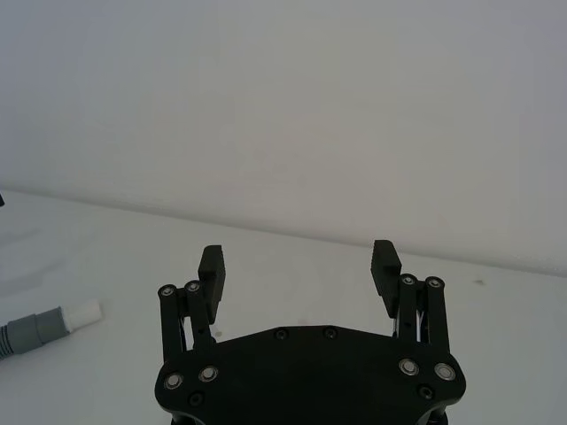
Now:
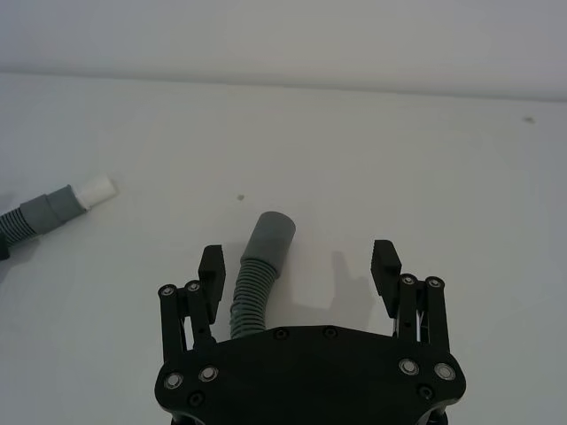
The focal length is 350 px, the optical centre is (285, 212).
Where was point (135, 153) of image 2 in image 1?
[127, 280]
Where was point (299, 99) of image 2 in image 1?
[282, 244]
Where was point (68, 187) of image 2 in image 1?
[59, 308]
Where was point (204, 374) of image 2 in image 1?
on the gripper
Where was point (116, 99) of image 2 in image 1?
[120, 228]
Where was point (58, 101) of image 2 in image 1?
[68, 224]
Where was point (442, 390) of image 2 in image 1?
on the gripper
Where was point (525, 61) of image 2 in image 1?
[472, 231]
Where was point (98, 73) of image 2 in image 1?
[110, 203]
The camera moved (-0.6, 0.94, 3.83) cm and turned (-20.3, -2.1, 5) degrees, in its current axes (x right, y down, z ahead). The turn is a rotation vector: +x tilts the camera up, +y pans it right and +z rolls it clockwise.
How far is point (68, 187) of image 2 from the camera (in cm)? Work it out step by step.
Same point in image 1: (59, 308)
Lens distortion: small
Corrected for the turn = (59, 308) rotated by (20.3, 2.1, -5) degrees = (89, 199)
Parallax in x = 89 - 68 = 21 px
Pixels from centre = 89 - 285 = -196 px
Depth = (focal length * move right - pixels from centre * move ahead) / parallax = (350 * (-0.6) - (-196) * 3.83) / 21 = (-210 - (-750.68)) / 21 = 540.68 / 21 = 25.7 cm
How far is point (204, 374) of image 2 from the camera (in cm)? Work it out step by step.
Same point in image 1: it moves with the camera, so can't triangulate
Estimated depth ~ 10.4 cm
